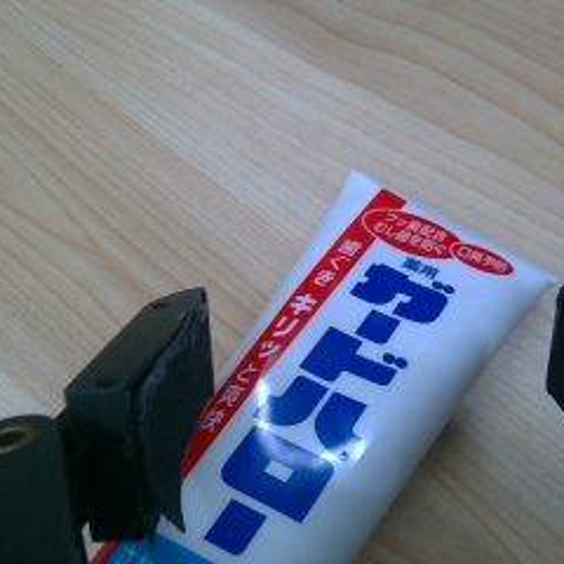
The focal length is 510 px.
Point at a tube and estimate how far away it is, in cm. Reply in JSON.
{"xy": [358, 388], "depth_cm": 10.4}
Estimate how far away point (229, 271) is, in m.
0.14
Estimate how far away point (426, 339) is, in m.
0.11
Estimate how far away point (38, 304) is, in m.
0.14
